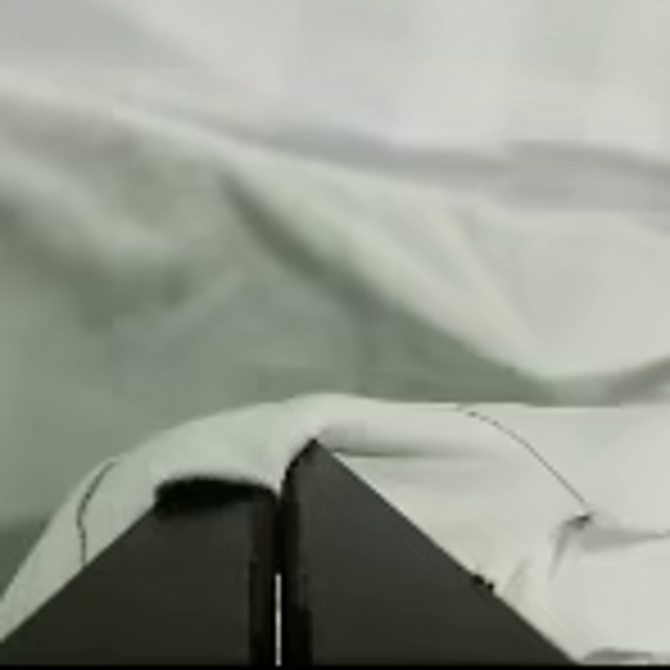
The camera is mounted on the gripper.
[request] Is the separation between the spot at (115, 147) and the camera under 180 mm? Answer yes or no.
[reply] No.
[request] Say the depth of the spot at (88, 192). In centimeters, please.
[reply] From the viewpoint of this photo, the spot at (88, 192) is 22.8 cm away.
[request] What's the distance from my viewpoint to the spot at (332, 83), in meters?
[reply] The range from the camera to the spot at (332, 83) is 0.263 m.
